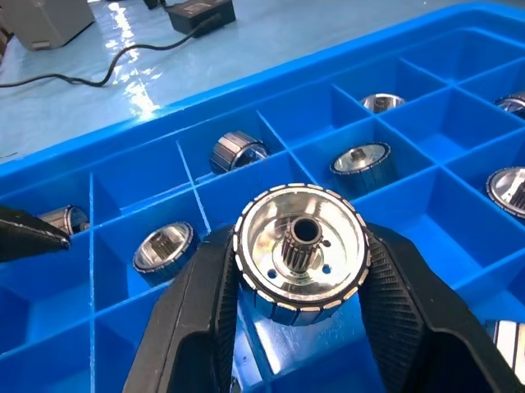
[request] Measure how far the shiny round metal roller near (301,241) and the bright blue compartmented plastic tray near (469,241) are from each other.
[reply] 11.2 cm
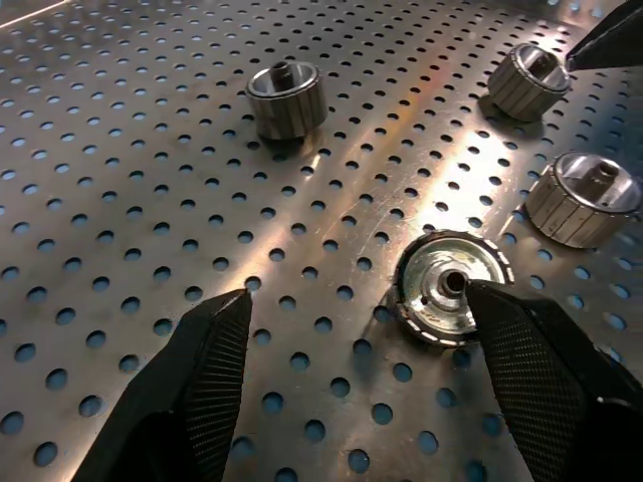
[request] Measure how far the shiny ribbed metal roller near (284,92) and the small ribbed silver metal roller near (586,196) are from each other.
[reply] 13.0 cm
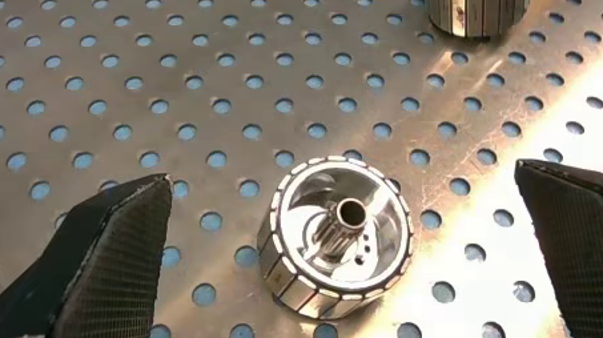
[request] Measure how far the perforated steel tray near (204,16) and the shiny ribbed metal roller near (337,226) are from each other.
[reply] 11.6 cm
